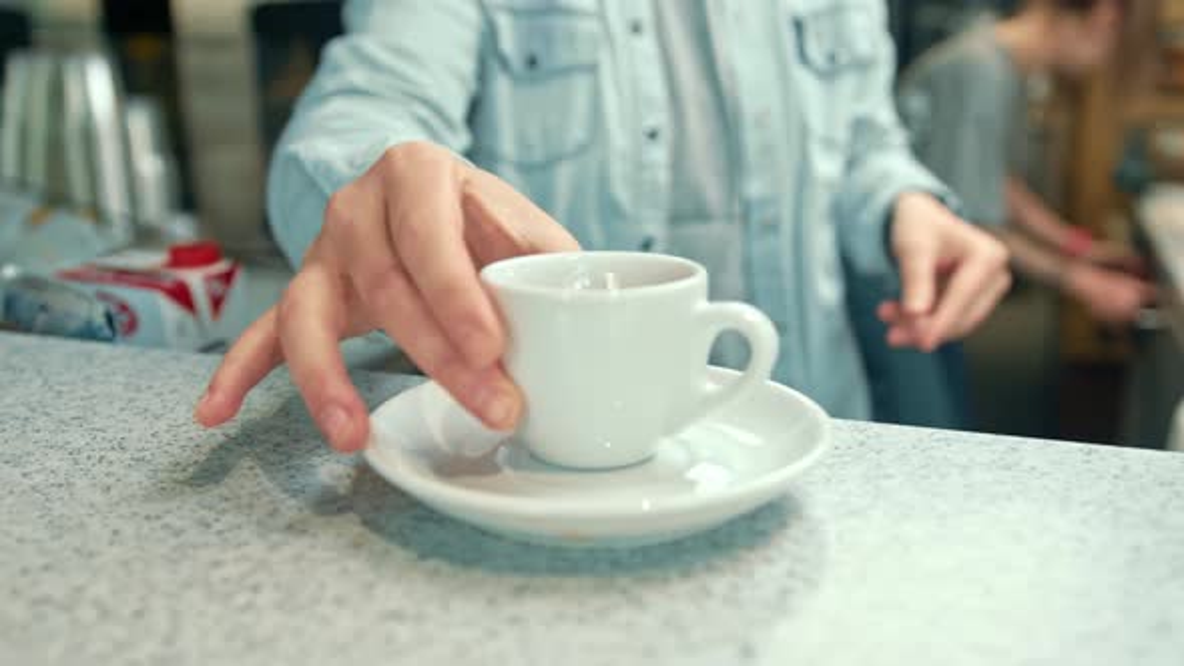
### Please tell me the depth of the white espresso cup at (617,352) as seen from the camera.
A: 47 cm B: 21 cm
A

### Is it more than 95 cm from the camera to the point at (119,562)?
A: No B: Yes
A

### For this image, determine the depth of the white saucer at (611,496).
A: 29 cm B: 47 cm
B

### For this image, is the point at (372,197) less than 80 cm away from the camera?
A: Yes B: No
A

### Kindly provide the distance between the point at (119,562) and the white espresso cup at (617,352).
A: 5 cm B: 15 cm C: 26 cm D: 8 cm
B

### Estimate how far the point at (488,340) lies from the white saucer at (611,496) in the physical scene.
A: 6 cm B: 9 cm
A

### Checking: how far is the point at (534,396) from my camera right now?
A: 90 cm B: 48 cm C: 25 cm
B

